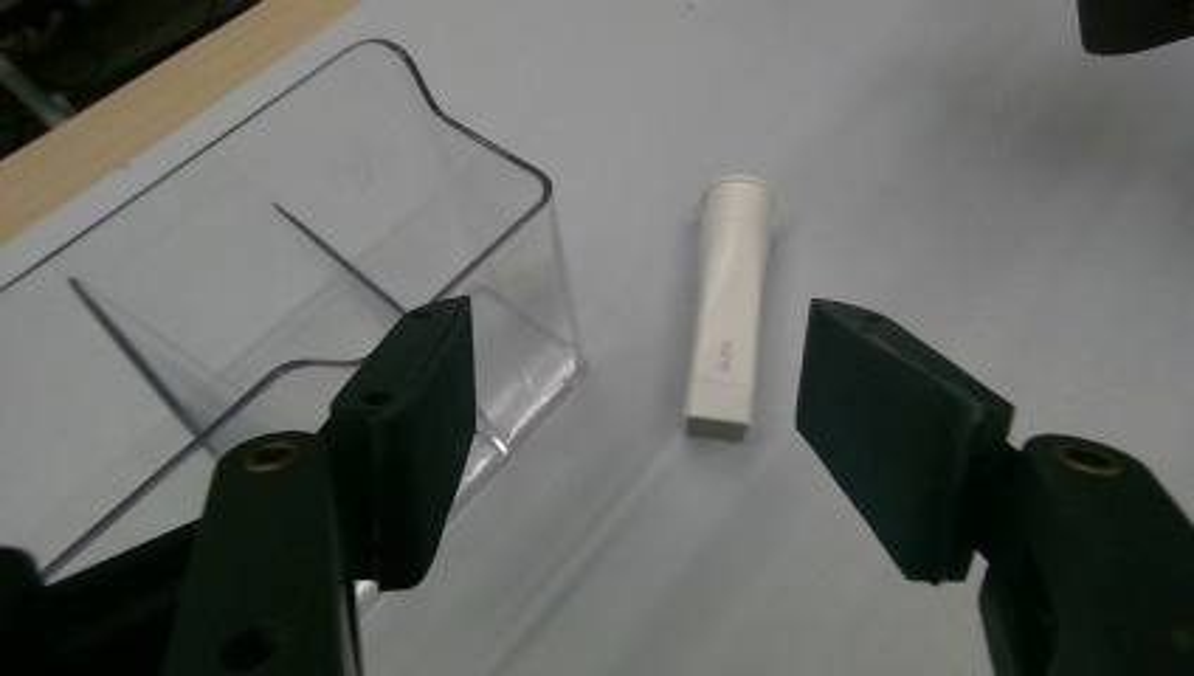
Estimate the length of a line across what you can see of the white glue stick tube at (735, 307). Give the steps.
True size: about 1.8 cm
Endpoints: (699, 304), (758, 309)
Size in the image = sqrt((758 - 699)^2 + (309 - 304)^2) = 59 px
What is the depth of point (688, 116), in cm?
26.8
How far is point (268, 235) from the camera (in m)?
0.152
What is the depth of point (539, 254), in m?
0.144
